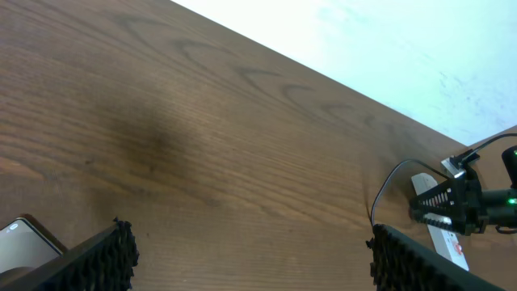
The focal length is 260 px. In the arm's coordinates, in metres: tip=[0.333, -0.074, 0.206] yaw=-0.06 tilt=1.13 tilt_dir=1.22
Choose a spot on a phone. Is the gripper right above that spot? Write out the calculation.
Phone: pixel (27, 250)
Spot straight below the gripper: (141, 288)
Offset right in the picture ≈ -0.095 m
Offset up in the picture ≈ 0.021 m
Picture right, in the arm's axes = (cos(yaw), sin(yaw)) = (cos(-0.06), sin(-0.06)) = (0.998, -0.060)
Picture up, in the arm's axes = (-sin(yaw), cos(yaw)) = (0.060, 0.998)
Move = offset right × picture right + offset up × picture up = -0.095 × (0.998, -0.060) + 0.021 × (0.060, 0.998) = (-0.094, 0.027) m
Goal = tip + move = (0.333, -0.074) + (-0.094, 0.027) = (0.239, -0.047) m
Distance to move = √((-0.094)² + 0.027²) = 0.098 m
Lined up (within 0.02 m)? 0.098 ≥ 0.02, so no
